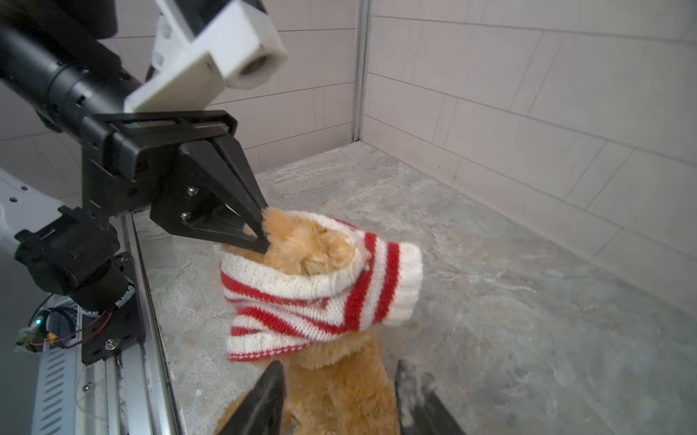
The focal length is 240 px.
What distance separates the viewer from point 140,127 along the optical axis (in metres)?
0.125

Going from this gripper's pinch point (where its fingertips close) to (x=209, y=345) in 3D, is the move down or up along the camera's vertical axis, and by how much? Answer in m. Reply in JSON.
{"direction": "down", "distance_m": 0.100}

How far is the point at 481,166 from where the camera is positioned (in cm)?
62.0

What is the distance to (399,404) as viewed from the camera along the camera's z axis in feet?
0.286

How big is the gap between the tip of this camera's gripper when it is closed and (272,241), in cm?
8.2

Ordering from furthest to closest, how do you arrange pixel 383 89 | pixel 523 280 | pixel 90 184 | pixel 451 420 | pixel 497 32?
pixel 383 89 → pixel 497 32 → pixel 523 280 → pixel 90 184 → pixel 451 420

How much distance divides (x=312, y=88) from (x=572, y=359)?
0.823m

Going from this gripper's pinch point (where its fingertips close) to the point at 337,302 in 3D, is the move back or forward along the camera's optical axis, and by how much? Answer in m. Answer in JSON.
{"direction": "forward", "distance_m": 0.036}

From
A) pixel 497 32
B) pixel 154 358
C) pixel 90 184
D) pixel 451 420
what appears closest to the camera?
pixel 451 420

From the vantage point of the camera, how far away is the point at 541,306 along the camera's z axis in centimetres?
41.7

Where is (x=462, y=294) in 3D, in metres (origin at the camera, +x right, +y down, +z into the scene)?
(0.222, 0.099, 0.428)

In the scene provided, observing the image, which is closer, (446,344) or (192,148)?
(192,148)

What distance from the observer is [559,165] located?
0.500 metres

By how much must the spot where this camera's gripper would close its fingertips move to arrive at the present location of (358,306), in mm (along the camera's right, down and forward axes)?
(13, -14, 36)

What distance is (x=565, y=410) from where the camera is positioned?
31.1cm

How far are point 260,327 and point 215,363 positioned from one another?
25.7cm

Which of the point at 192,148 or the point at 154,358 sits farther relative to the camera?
the point at 154,358

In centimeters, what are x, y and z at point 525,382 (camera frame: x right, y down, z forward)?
(25.9, 18.9, 33.3)

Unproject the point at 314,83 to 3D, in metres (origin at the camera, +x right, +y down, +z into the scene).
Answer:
(-0.066, -0.430, 0.747)

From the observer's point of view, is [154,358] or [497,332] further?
[497,332]

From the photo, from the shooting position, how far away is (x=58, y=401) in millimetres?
299

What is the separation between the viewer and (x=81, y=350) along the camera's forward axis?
34.2 centimetres

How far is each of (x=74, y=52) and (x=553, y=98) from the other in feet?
2.222

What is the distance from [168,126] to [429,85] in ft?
2.298

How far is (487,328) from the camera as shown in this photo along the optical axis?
385 millimetres

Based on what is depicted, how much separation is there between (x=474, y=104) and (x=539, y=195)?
245 millimetres

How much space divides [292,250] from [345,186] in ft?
1.772
